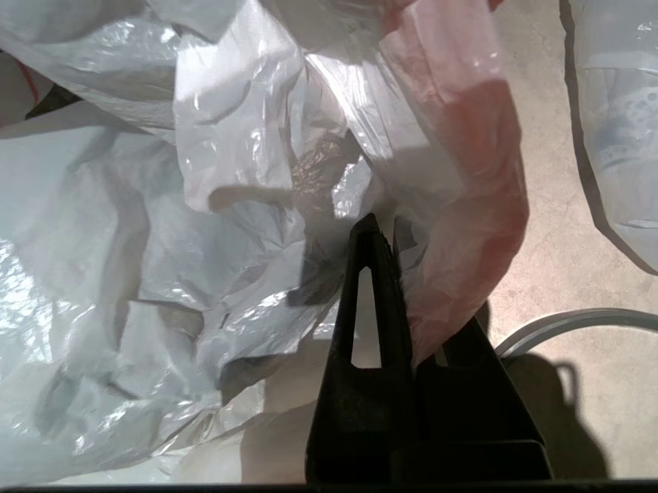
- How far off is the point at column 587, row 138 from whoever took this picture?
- 313 mm
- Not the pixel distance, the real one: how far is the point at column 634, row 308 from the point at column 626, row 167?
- 110 mm
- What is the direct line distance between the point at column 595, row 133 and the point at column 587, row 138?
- 11 mm
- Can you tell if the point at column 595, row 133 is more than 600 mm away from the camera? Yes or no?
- No
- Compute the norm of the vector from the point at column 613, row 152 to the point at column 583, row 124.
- 40 mm
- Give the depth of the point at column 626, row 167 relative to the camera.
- 278 mm
